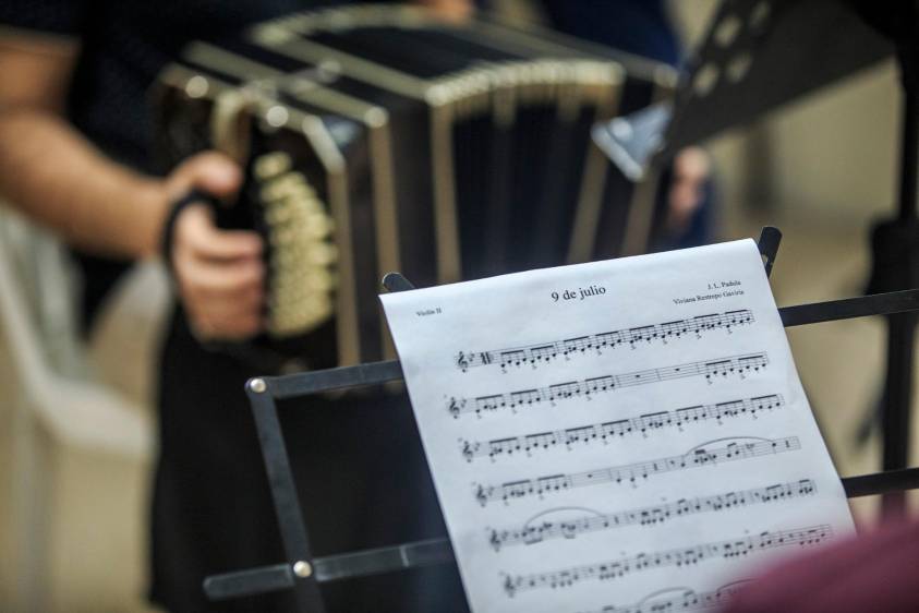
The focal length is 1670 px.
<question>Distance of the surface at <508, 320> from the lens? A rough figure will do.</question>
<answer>Roughly 0.94 meters.</answer>
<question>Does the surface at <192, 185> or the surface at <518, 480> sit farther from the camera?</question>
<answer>The surface at <192, 185>.</answer>
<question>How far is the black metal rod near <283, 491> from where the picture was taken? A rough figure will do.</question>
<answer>Roughly 0.95 meters.</answer>
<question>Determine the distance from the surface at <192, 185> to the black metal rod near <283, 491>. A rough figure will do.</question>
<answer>Roughly 0.45 meters.</answer>
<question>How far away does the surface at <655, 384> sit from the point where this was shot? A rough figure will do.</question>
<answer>Roughly 0.95 meters.</answer>
